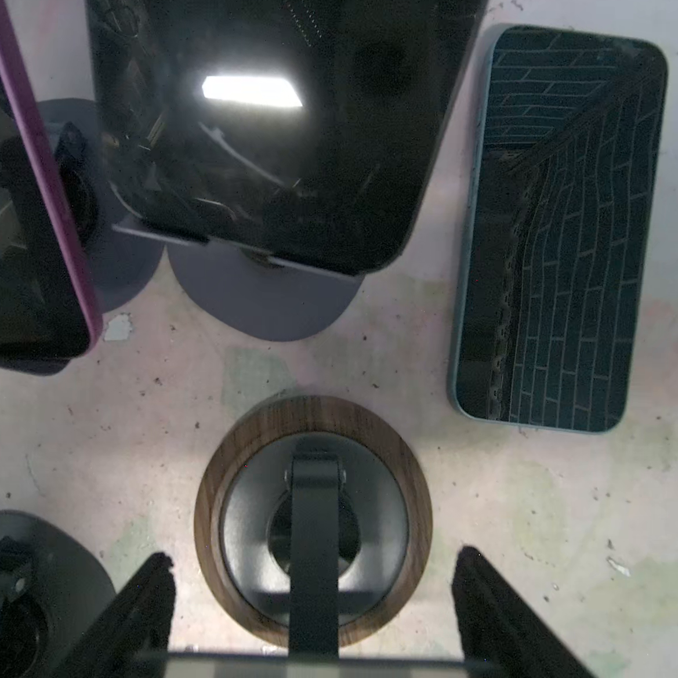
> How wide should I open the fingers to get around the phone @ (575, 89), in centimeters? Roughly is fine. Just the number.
7
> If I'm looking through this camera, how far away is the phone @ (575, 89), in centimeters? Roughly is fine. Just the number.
16
